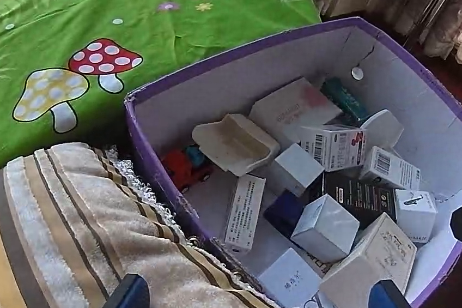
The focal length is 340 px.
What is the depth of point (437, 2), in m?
0.96
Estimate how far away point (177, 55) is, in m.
0.26
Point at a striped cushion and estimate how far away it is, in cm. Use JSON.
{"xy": [45, 249], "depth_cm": 10.1}
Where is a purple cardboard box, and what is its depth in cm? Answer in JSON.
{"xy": [241, 56], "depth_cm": 27.7}
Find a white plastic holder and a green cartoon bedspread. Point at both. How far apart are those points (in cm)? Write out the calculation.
White plastic holder: pixel (237, 140), depth ≈ 32.9 cm
Green cartoon bedspread: pixel (18, 4), depth ≈ 25.6 cm
Offset across the image ≈ 28.7 cm
Depth offset = 32.9 − 25.6 = 7.3 cm
Straight-line distance = √(offset across the image² + depth offset²) = √(28.7² + 7.3²) = 29.6 cm
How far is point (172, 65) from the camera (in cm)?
25.3
